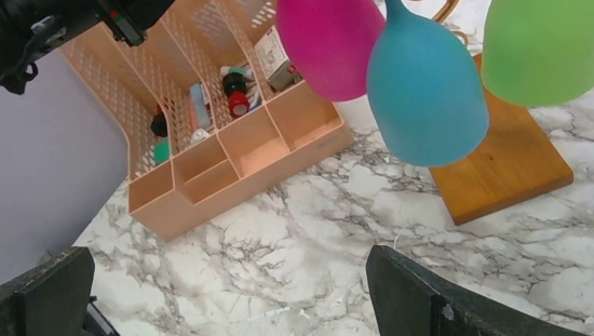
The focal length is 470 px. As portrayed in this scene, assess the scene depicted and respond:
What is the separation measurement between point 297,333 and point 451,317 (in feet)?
1.538

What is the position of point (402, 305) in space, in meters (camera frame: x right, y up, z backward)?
(0.026, -0.034, -0.117)

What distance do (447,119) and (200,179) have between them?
0.414 metres

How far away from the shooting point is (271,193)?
0.673 metres

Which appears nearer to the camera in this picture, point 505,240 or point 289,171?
point 505,240

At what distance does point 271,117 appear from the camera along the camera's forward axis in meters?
0.646

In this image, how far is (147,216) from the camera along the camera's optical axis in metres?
0.657

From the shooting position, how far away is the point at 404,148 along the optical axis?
0.367 m

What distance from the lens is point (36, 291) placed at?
101 millimetres

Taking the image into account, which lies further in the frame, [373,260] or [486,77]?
[486,77]

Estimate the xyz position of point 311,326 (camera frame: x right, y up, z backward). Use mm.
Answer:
(16, -181, -528)

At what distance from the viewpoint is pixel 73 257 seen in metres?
0.127

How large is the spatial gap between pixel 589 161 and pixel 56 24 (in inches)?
20.14

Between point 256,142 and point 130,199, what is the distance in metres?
0.204

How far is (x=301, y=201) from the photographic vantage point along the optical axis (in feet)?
2.100

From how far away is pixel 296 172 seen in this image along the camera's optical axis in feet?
2.202

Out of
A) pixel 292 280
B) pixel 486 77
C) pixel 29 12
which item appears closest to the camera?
pixel 29 12

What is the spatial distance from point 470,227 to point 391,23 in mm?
286

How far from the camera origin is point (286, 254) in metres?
0.601

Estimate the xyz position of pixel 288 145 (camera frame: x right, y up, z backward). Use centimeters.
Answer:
(-1.3, 3.1, -65.9)

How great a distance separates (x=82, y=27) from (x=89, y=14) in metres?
0.015

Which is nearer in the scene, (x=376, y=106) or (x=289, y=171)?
(x=376, y=106)

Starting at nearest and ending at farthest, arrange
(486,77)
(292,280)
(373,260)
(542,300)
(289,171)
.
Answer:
1. (373,260)
2. (486,77)
3. (542,300)
4. (292,280)
5. (289,171)
